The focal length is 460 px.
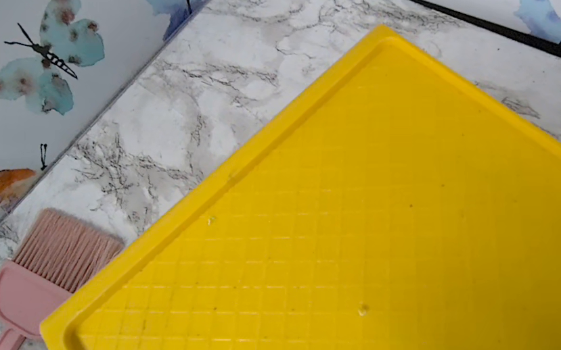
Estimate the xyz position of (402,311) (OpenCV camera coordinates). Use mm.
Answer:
(42, 44, 148)

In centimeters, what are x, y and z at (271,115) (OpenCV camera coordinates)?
(-0.6, -5.8, 51.5)

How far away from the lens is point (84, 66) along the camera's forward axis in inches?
24.62

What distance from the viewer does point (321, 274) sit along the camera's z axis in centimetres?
17.2

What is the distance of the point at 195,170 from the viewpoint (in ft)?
1.661

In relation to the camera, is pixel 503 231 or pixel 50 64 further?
pixel 50 64

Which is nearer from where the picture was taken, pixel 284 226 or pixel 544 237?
pixel 544 237

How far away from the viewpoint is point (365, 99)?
204 mm

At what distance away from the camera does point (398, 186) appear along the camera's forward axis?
7.09 inches

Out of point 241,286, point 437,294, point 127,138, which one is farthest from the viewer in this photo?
point 127,138

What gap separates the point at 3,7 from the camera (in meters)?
0.540

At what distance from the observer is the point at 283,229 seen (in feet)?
0.609

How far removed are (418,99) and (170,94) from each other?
0.423m

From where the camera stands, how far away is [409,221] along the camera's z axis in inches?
6.78

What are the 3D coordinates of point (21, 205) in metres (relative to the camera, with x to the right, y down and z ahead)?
(-0.290, 0.036, 0.550)

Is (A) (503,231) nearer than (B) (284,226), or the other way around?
(A) (503,231)

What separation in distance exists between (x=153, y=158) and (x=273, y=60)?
0.173 metres

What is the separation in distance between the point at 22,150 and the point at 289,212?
530 mm

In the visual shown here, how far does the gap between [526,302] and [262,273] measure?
97 millimetres

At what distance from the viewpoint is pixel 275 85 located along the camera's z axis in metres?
0.534

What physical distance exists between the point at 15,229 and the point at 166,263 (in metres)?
0.421

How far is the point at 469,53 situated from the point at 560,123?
119 mm

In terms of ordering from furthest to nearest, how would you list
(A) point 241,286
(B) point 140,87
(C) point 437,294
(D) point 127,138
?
(B) point 140,87 > (D) point 127,138 > (A) point 241,286 > (C) point 437,294
